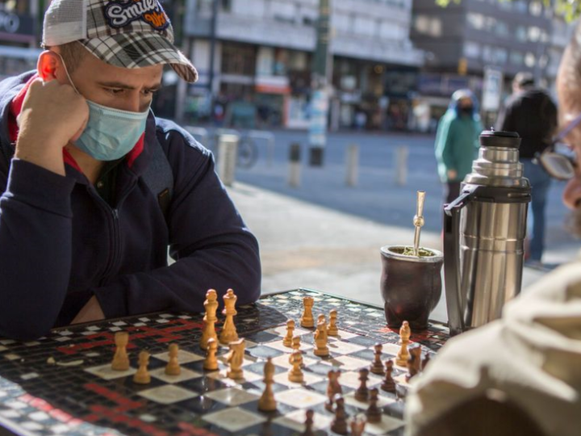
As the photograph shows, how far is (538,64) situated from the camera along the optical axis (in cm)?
3587

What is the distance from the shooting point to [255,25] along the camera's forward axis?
5047cm

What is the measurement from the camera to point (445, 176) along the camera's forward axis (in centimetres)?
928

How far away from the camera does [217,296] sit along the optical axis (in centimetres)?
250

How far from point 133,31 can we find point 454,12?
67.6m

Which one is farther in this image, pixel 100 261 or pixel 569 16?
pixel 569 16

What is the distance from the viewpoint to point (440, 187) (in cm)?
1827

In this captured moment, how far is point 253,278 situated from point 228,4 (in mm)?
48535

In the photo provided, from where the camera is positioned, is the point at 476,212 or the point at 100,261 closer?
the point at 476,212

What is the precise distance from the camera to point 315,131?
20.0m

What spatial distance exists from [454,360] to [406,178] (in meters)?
19.0

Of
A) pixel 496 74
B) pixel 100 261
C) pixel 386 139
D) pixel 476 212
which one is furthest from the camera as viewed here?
pixel 386 139

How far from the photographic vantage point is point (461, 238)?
7.03 feet

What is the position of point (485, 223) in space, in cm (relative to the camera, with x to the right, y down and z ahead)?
(51, 1, 207)

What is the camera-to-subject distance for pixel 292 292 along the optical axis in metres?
2.82

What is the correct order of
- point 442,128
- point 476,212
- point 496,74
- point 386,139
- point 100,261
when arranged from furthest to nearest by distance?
1. point 386,139
2. point 496,74
3. point 442,128
4. point 100,261
5. point 476,212

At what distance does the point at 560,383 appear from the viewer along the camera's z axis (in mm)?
973

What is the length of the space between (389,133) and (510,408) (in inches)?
2268

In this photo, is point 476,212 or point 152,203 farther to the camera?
point 152,203

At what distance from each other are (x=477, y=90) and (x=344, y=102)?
55.7ft

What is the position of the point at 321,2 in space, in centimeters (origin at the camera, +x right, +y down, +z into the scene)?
(77, -532, 1970)

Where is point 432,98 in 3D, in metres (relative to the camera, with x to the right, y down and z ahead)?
(11.55, -9.77, 65.11)

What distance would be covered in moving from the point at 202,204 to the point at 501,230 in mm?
1096
